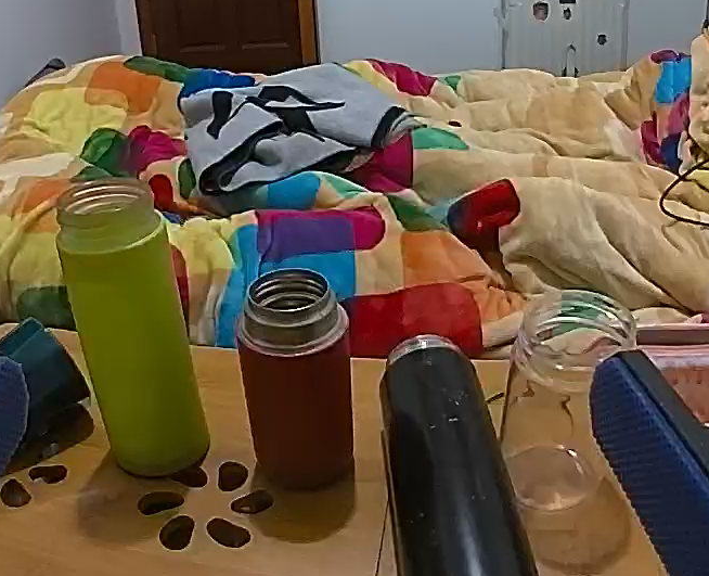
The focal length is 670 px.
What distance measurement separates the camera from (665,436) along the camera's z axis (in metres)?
0.09

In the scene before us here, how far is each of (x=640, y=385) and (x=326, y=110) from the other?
922 mm

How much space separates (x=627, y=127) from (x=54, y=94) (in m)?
1.03

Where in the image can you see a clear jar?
(569, 429)

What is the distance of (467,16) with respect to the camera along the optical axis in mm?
2151

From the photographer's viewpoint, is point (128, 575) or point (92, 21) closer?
point (128, 575)

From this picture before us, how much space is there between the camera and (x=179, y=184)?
100.6 cm

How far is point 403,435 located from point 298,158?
598 millimetres

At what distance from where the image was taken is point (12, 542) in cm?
34.5

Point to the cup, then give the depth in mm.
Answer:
(49, 374), 403 mm

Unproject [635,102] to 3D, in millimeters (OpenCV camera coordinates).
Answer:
(484, -297, 1036)

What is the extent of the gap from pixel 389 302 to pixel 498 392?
0.775 feet

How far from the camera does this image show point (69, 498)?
15.05 inches

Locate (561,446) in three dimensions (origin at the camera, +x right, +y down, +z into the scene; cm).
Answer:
(11.1, 8.8, 34.4)

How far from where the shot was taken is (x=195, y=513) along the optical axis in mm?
378

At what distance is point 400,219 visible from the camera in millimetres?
756

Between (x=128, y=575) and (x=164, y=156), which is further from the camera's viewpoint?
(x=164, y=156)

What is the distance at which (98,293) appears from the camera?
0.33 m
